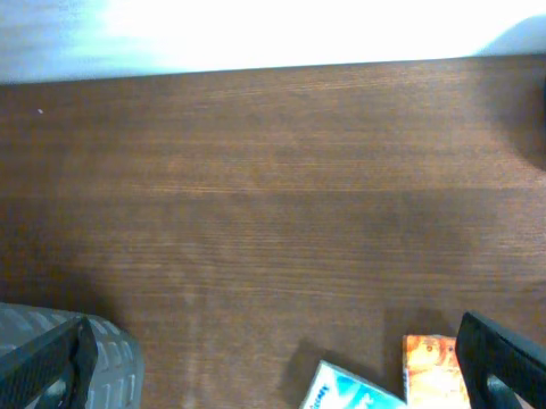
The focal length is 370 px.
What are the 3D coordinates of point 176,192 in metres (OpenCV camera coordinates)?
(-0.102, -0.013, 0.396)

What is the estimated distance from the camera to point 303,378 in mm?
329

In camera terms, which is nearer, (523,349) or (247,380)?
(523,349)

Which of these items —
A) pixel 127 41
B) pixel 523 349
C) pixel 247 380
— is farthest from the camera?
pixel 127 41

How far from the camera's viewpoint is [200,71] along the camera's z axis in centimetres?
43.6

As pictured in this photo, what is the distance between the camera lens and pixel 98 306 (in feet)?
1.22

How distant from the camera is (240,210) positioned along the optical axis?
381 millimetres

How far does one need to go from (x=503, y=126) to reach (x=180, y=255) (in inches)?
13.91

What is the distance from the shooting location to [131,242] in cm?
38.7

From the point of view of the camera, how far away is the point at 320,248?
1.180ft

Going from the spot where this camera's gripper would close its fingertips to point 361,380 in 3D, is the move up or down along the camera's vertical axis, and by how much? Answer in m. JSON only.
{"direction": "down", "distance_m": 0.112}

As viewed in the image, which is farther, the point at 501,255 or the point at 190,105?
the point at 190,105

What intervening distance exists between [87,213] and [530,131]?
0.47m

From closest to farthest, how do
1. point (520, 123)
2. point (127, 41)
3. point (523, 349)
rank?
point (523, 349)
point (520, 123)
point (127, 41)

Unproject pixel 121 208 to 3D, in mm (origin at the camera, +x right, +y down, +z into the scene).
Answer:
(-163, 4, 399)

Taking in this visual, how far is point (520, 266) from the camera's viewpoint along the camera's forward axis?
331 millimetres

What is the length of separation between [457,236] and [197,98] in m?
0.31

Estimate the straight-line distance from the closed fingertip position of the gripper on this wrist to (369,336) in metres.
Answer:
0.27

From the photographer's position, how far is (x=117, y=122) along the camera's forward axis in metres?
0.43

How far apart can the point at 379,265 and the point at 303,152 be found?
138 millimetres

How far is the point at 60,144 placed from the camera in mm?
433

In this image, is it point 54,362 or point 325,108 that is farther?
point 325,108

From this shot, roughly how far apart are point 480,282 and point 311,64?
28.6 centimetres

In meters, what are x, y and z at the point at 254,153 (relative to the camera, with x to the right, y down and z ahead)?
(-0.020, -0.054, 0.397)

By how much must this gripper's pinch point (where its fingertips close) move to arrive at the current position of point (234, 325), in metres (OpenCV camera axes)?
(-0.037, 0.081, 0.255)

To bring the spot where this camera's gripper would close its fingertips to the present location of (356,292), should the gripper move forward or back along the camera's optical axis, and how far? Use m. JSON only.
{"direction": "forward", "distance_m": 0.248}
